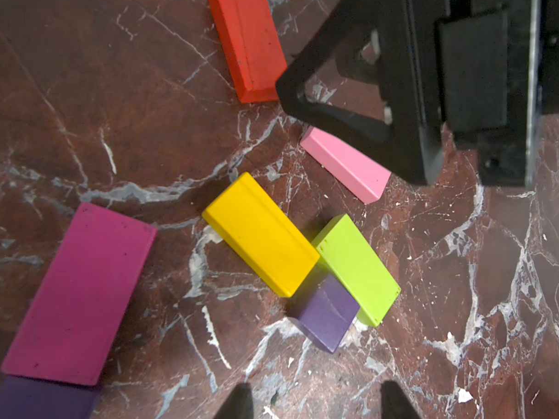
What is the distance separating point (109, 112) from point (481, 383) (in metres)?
0.301

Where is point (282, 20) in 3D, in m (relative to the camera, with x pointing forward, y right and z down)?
(0.208, 0.004, -0.116)

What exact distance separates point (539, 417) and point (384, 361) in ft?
0.632

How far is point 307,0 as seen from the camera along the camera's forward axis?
0.725 feet

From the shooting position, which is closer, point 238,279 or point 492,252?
point 238,279

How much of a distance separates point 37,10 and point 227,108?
87 millimetres

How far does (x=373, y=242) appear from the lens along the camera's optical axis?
204mm

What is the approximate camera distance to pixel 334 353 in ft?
0.582

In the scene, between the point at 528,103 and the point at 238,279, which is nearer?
the point at 528,103

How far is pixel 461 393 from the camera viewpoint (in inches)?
8.29

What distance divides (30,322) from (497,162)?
162 millimetres

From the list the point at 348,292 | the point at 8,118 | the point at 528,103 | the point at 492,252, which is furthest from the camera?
the point at 492,252

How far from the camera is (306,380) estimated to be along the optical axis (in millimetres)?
168

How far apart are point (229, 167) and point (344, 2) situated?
0.325ft

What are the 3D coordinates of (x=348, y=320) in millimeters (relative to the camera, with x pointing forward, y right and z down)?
(168, 39, 59)

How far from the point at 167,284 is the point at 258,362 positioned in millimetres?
59

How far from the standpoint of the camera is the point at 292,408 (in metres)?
0.162

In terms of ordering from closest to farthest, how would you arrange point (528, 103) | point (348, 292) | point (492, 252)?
point (528, 103) → point (348, 292) → point (492, 252)

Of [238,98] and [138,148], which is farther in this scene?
[238,98]

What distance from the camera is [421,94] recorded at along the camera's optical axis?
89 millimetres

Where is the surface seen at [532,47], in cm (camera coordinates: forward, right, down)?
(6.5, 5.8, -3.5)

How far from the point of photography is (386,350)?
19.2 cm

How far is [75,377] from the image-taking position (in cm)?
12.0
